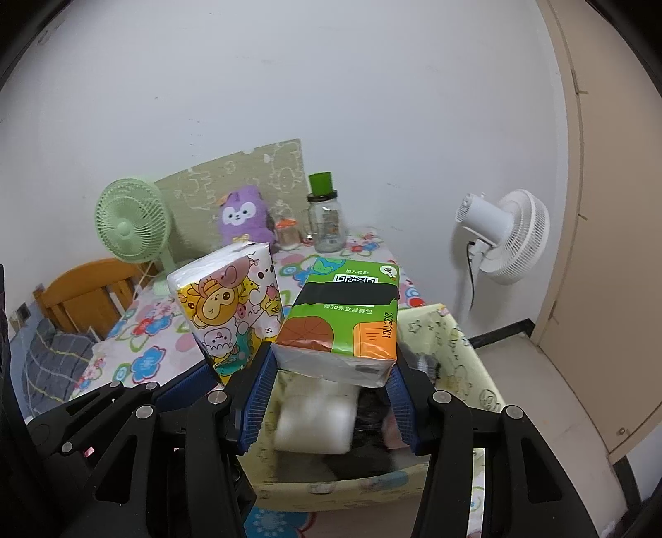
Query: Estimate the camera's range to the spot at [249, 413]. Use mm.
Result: Around 74 mm.
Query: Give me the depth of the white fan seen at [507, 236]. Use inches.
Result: Close to 22.0 in.
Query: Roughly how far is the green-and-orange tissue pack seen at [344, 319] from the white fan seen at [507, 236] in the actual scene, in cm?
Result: It comes to 66.7 cm.
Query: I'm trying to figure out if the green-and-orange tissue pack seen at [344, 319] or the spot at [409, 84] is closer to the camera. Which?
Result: I'd say the green-and-orange tissue pack seen at [344, 319].
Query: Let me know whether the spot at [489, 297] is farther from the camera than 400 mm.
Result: Yes.
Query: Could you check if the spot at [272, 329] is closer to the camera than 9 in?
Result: Yes.
